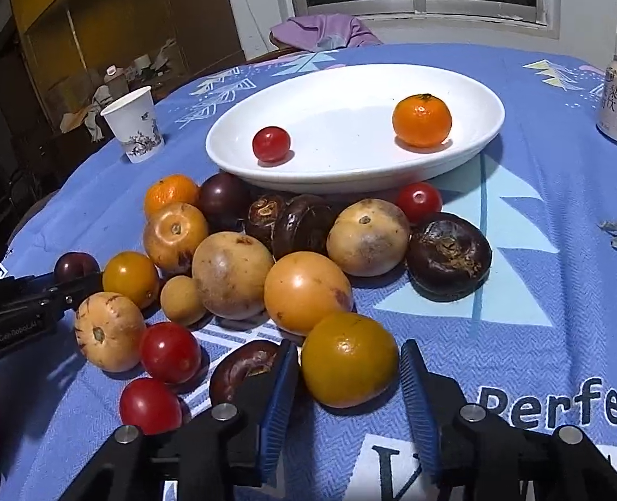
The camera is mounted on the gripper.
### Of the yellow fruit at (349, 360) and the cherry tomato at (271, 144), which is a longer way from the camera? Reply in plain English.
The cherry tomato is more distant.

### how far is the tablecloth at (538, 285) from the paper cup at (133, 125) in real life
(Unit: centimetres) Reply in plain English.
It's about 43.1 cm.

### the depth at the mandarin at (421, 120), in centimetres? Reply in plain English.
Close to 21.9 cm.

### Can you tell how far pixel (364, 120) is from the camera, in centimetres? Reply in plain English.
About 30.2 cm.

